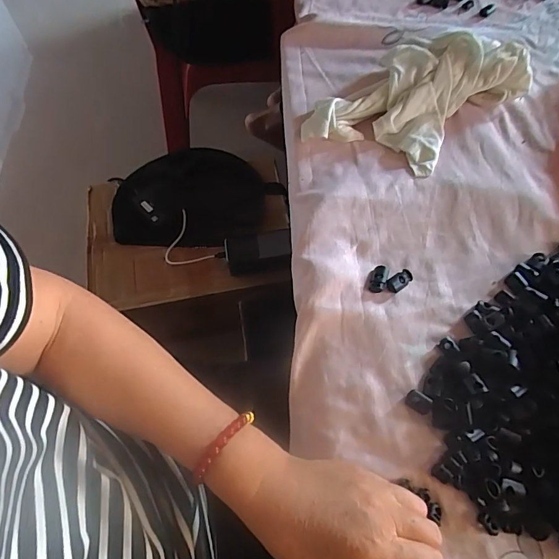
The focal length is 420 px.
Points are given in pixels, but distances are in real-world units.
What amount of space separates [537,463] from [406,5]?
0.575m

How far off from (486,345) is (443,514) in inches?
5.52

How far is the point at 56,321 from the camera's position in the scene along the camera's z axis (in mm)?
299

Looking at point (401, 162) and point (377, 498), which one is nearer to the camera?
point (377, 498)

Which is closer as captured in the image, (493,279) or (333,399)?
(333,399)

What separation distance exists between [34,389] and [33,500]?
0.068 meters

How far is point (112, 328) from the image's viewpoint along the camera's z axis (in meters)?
0.316

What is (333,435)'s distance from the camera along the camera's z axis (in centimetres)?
34.9

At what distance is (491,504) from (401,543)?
0.095 metres

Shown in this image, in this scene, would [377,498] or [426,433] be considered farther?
[426,433]

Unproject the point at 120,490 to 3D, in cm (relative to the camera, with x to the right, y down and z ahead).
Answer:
(-11.5, 15.2, 30.0)

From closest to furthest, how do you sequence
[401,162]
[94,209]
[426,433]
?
[426,433]
[401,162]
[94,209]

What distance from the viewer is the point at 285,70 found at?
53.1cm

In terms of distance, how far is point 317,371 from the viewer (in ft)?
1.222

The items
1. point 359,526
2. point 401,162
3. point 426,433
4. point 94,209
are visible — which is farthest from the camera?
point 94,209

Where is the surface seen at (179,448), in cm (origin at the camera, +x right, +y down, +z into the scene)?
(-7.0, 11.9, 29.2)

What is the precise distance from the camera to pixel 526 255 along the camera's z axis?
0.413 metres

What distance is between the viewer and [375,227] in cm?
43.0

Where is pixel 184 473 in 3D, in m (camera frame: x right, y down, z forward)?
(-0.078, 0.159, 0.342)

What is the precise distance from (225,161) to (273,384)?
0.503 m

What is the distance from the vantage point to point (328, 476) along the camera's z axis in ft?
0.979

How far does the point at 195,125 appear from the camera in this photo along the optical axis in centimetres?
121.4

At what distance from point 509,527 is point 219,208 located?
24.85 inches
